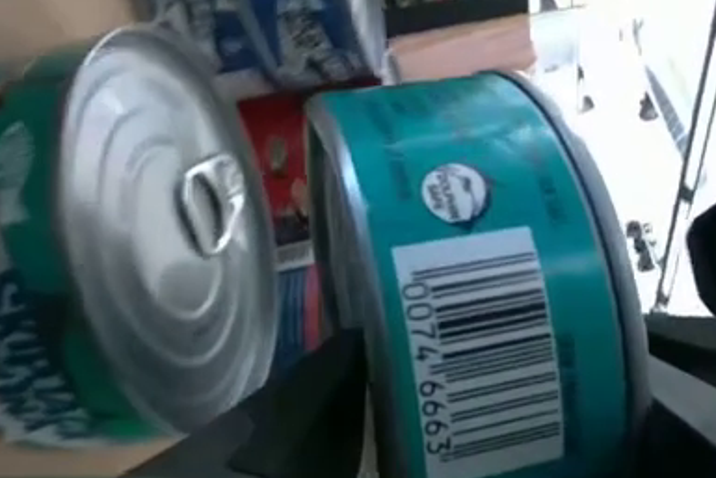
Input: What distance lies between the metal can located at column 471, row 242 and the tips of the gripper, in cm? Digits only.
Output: 3.9
